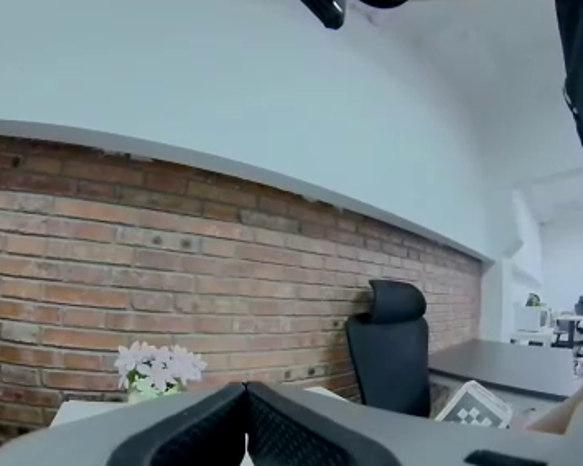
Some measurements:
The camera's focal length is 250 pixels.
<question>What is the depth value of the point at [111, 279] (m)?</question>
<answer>The point at [111, 279] sits about 0.546 meters away.</answer>
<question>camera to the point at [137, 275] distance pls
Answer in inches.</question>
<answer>23.2 inches from the camera.</answer>
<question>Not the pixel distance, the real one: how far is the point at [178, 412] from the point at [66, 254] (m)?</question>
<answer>0.693 meters</answer>
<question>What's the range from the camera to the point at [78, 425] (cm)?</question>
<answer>Its depth is about 4.6 centimeters.</answer>
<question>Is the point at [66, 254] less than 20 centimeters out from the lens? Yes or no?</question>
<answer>no</answer>
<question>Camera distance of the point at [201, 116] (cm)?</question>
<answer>About 64.0 centimeters.</answer>
